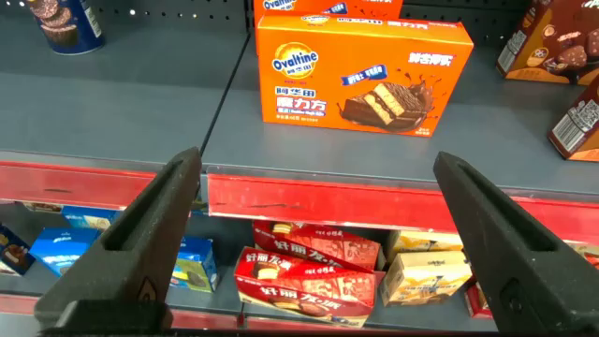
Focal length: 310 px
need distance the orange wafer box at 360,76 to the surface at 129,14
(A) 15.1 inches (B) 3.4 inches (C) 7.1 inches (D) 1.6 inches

A

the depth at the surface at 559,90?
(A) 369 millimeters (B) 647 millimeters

A

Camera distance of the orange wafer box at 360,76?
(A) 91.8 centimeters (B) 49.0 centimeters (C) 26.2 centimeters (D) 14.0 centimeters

C

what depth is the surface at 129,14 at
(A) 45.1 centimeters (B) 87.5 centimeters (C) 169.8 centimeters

A

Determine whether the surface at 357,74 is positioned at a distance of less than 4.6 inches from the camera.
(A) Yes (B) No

B

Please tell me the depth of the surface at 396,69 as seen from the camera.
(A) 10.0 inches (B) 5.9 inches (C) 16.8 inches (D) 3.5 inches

A

